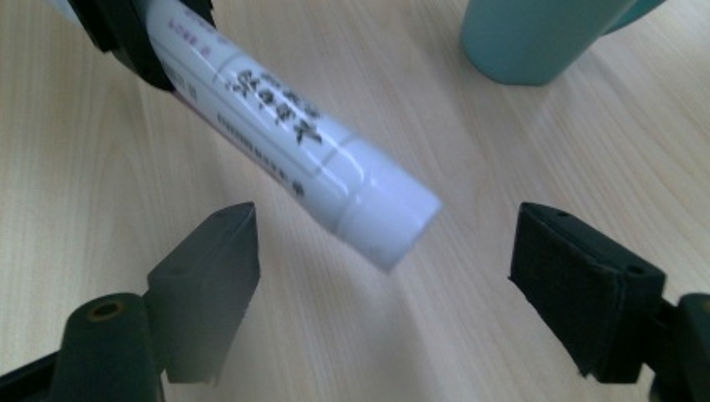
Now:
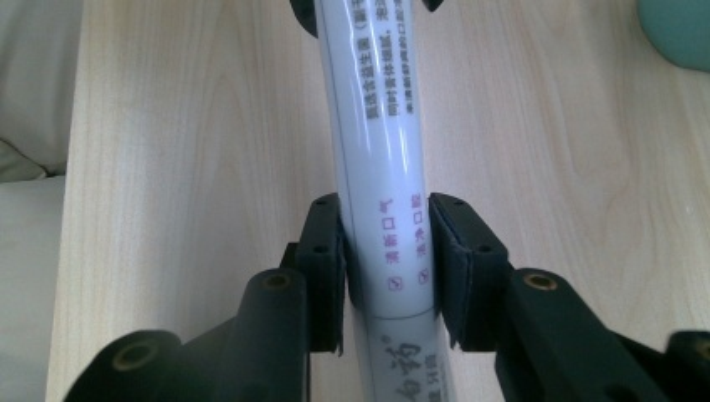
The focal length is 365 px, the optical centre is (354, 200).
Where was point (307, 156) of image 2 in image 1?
[202, 203]
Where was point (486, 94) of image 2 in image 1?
[357, 125]
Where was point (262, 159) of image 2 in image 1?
[158, 213]
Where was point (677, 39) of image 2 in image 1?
[492, 64]
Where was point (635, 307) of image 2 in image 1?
hidden
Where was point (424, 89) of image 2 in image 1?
hidden
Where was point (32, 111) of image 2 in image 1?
out of view
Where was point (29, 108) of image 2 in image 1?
out of view
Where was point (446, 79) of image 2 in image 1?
hidden
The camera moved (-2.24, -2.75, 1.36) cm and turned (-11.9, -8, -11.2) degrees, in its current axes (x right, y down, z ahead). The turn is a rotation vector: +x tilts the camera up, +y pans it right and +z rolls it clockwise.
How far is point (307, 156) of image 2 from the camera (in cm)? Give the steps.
In image 1: (202, 203)
Lens distortion: small
With the camera's turn undone = (202, 203) rotated by (11.9, 8, 11.2) degrees = (265, 104)
Shift in y = 104 - 156 = -52 px
Pixels from centre = 104 - 200 = -96 px
Depth = (focal length · move down - pixels from centre · move ahead) / shift = (365 · (-2.75) - (-96) · 1.36) / (-52) = (-1003.75 - (-130.56)) / (-52) = -873.19 / (-52) = 16.8 cm
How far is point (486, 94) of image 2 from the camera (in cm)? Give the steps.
In image 1: (357, 125)
Lens distortion: small
With the camera's turn undone = (357, 125) rotated by (11.9, 8, 11.2) degrees = (434, 47)
Shift in x = 434 - 486 = -52 px
Pixels from centre = 434 - 354 = 80 px
Depth = (focal length · move right - pixels from centre · move ahead) / shift = (365 · (-2.24) - 80 · 1.36) / (-52) = (-817.6 - 108.8) / (-52) = -926.4 / (-52) = 17.8 cm
